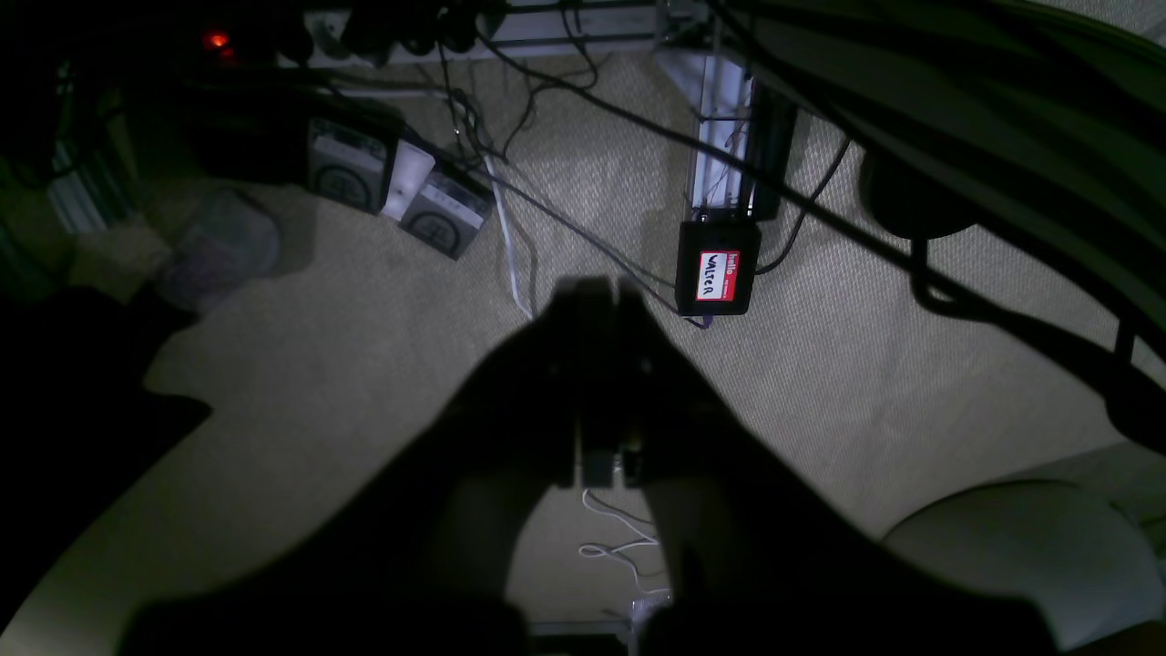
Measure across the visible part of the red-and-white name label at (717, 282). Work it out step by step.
Real size ≈ 6.8 cm
Opposite edges: (715, 301), (721, 251)
Size in the image = √((721 - 715)² + (301 - 251)²) = 50 px
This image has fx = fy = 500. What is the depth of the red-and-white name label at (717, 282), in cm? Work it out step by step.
Depth = focal length · real size / size in the image = 500 · 6.8 / 50 = 68.0 cm
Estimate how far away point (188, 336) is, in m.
0.78
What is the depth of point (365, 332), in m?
0.76
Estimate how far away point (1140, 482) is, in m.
0.90
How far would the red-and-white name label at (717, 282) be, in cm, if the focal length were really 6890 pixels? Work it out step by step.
Depth = focal length · real size / size in the image = 6890 · 6.8 / 50 = 937.0 cm
